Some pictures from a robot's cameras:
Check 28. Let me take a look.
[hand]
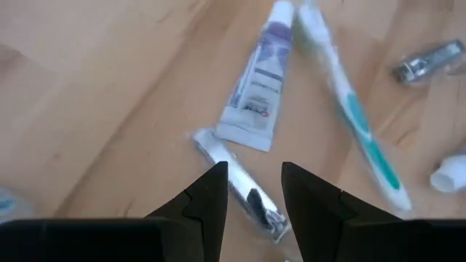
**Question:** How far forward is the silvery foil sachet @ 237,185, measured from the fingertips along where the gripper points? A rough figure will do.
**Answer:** 2 centimetres

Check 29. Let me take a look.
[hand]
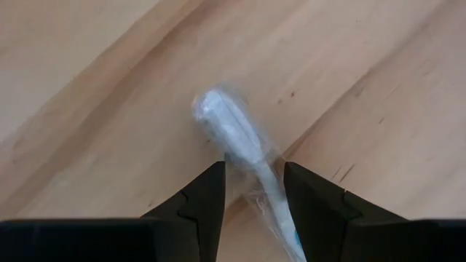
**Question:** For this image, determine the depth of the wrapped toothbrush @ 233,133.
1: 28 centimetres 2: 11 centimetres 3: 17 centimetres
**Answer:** 2

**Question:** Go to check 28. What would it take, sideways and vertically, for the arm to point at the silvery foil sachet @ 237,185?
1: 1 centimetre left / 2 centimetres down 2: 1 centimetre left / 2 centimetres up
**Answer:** 1

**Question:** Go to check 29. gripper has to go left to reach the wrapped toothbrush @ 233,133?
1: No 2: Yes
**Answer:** 2

